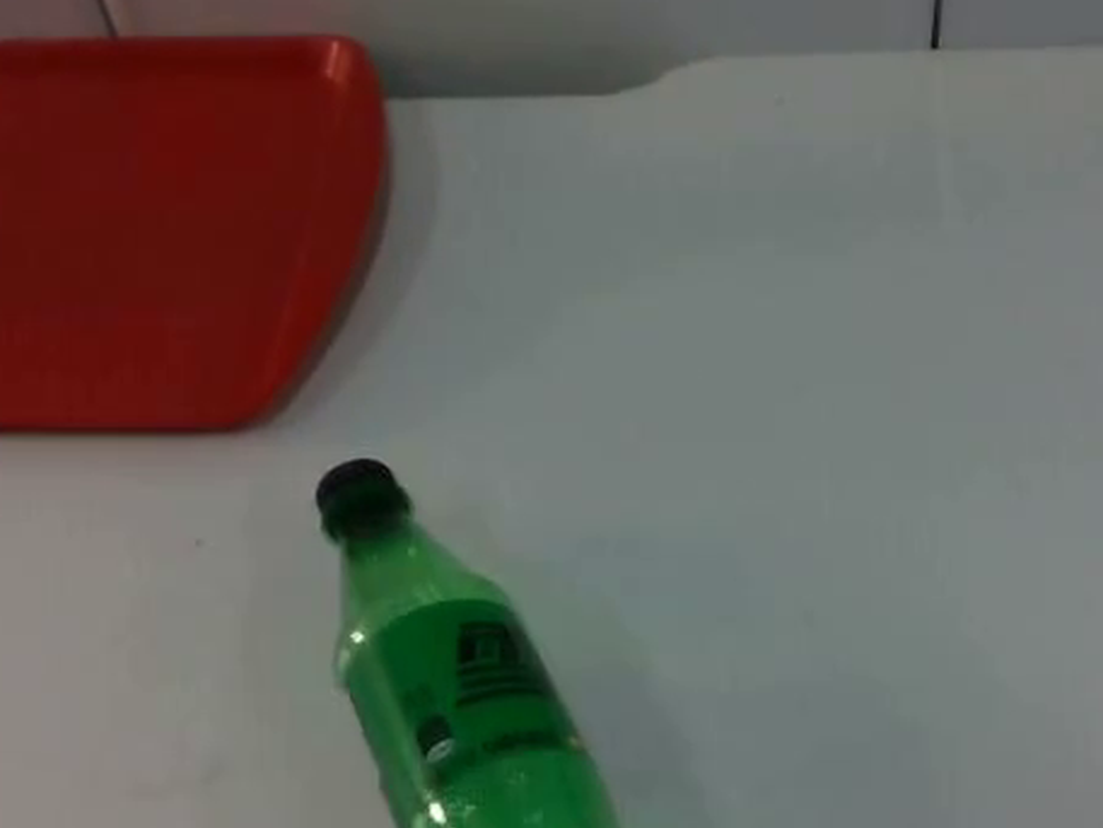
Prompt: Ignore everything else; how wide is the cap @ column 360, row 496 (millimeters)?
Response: ~28 mm.

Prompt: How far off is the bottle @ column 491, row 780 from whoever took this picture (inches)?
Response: ~15.8 in.

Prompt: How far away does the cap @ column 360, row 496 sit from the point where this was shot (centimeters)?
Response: ~48.8 cm.

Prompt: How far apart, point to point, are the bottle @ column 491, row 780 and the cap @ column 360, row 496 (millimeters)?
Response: ~131 mm.

